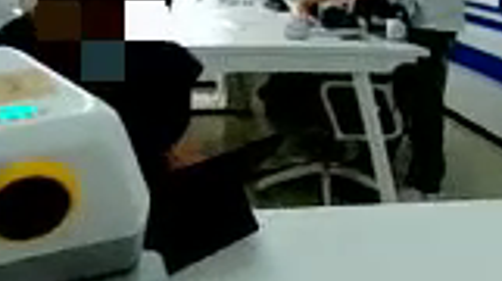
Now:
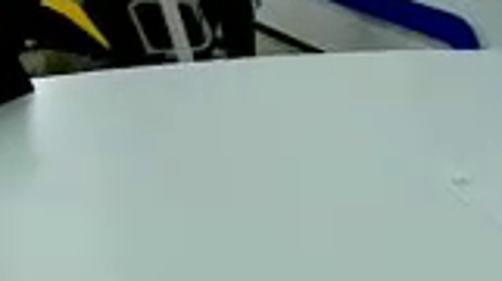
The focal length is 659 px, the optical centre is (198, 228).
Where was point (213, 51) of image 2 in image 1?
[403, 144]
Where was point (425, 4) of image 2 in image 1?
out of view
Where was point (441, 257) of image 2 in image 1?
out of view
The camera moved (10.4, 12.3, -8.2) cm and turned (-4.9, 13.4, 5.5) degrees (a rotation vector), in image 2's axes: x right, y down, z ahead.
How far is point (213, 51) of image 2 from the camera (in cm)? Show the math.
Same point in image 1: (403, 144)
Lens distortion: too large to triangulate
Depth by eye ≈ 265.8 cm
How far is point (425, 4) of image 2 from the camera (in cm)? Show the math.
Same point in image 1: out of view, so can't triangulate
Depth by eye ≈ 298.4 cm
